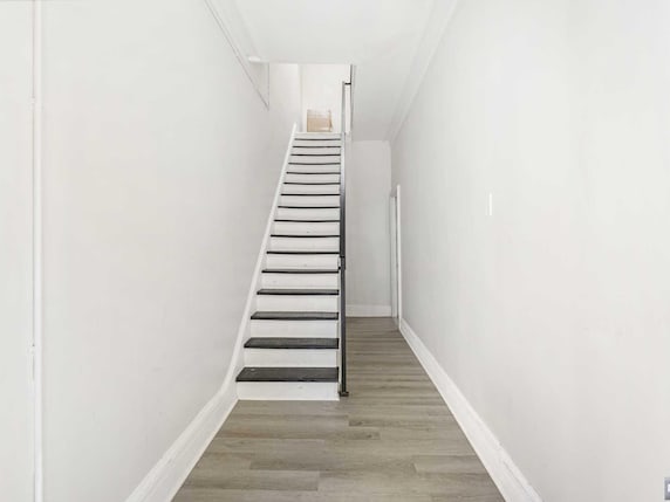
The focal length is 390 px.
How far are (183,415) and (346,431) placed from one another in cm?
88

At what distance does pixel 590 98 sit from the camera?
3.39ft

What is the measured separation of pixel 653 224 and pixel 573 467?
0.77m

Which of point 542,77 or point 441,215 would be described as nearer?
point 542,77

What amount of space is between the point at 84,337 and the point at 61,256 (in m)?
0.25

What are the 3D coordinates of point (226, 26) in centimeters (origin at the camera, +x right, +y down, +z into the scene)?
(-67, -140, 243)

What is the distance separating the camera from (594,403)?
41.2 inches

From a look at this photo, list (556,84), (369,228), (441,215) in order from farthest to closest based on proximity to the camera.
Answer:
(369,228) → (441,215) → (556,84)

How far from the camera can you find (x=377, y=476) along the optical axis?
175 cm

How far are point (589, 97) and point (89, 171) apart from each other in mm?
1419

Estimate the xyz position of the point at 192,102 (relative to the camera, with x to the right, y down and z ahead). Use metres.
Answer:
(-0.71, -0.74, 1.95)

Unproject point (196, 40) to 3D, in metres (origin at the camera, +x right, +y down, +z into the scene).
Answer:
(-0.70, -1.07, 1.98)

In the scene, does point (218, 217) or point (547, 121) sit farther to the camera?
point (218, 217)

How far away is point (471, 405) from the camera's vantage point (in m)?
2.09

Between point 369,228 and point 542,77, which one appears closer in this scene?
point 542,77

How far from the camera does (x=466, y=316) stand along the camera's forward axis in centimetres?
218

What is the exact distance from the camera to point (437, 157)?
2.88 metres

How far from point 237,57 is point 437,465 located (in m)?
2.77

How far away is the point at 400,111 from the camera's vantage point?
4514mm

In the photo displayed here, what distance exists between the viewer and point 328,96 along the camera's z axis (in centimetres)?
780

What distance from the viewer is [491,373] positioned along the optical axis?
70.5 inches

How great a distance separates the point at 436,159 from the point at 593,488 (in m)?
2.30

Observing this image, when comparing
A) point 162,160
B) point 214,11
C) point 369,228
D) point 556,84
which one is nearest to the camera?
point 556,84
